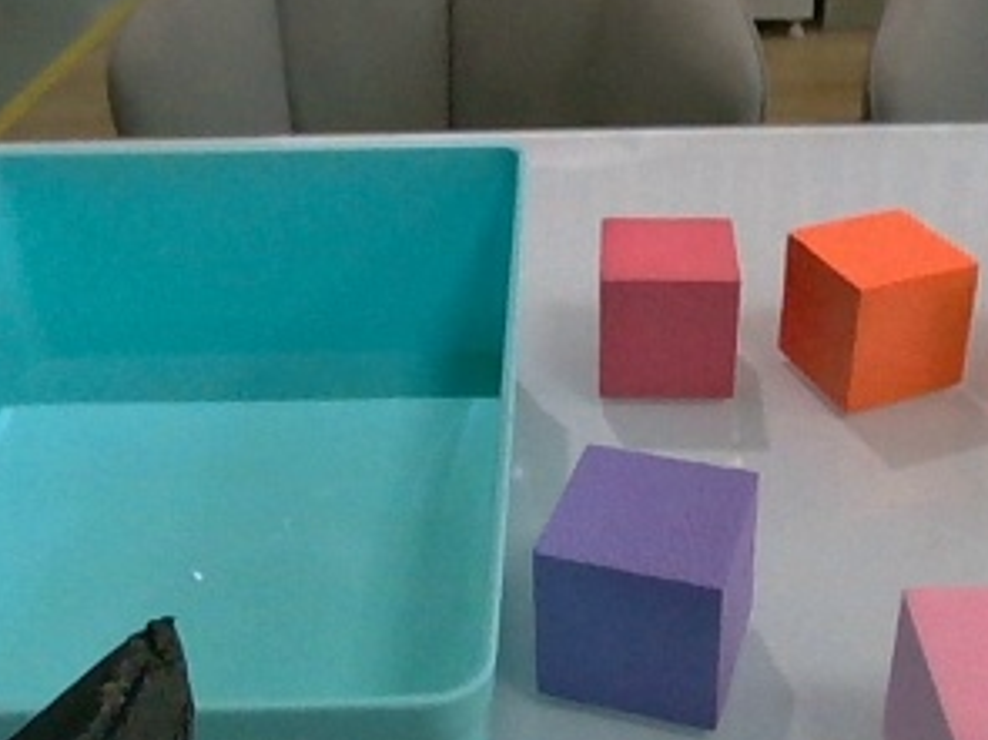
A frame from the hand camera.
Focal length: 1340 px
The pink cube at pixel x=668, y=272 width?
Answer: The true width of the pink cube at pixel x=668, y=272 is 5.7 centimetres.
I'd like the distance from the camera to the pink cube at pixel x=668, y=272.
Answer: From the lens, the pink cube at pixel x=668, y=272 is about 55.6 centimetres away.
